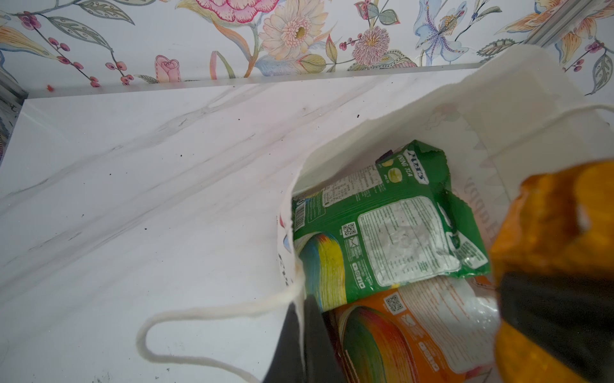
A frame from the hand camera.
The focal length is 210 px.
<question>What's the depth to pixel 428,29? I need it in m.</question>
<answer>0.512 metres</answer>
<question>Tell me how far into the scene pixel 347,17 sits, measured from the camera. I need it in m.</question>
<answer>0.445 metres</answer>
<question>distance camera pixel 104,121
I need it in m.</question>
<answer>0.390 metres</answer>
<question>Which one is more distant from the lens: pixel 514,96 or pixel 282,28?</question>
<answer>Pixel 282,28</answer>
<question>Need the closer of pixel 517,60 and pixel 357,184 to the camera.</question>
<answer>Pixel 517,60</answer>
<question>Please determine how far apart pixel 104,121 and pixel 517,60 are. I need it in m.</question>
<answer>0.561 metres</answer>
